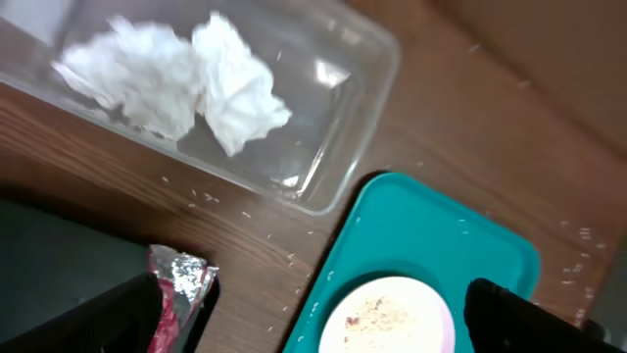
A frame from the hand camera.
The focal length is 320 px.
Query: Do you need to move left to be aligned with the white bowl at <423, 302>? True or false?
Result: False
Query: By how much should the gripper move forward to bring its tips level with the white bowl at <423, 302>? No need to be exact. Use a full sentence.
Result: Along the gripper's pointing direction, the white bowl at <423, 302> lies ahead of the fingertips by 0.23 m.
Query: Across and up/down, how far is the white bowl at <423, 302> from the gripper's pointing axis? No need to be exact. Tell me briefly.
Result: You'd move 0.14 m to the right and 0.26 m down.
